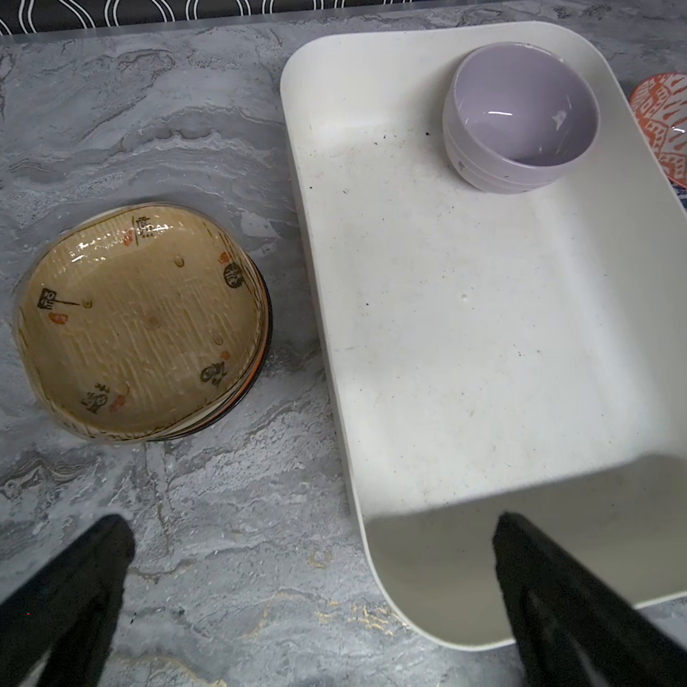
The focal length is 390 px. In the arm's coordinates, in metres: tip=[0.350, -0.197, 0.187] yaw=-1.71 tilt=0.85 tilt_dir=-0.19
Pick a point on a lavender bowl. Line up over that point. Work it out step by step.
Lavender bowl: at (519, 115)
Spot straight below the gripper: (295, 508)
Offset right in the picture ~ 0.184 m
Offset up in the picture ~ 0.282 m
Picture right, in the arm's axes = (cos(yaw), sin(yaw)) = (cos(-1.71), sin(-1.71)) = (-0.139, -0.990)
Picture up, in the arm's axes = (-sin(yaw), cos(yaw)) = (0.990, -0.139)
Move = offset right * picture right + offset up * picture up = 0.184 * (-0.139, -0.990) + 0.282 * (0.990, -0.139) = (0.254, -0.221) m
Target = tip + move = (0.350, -0.197) + (0.254, -0.221) = (0.604, -0.418) m
Length of the move = sqrt(0.254**2 + (-0.221)**2) = 0.337 m
Already lined up (within 0.02 m)? 0.337 >= 0.02, so no
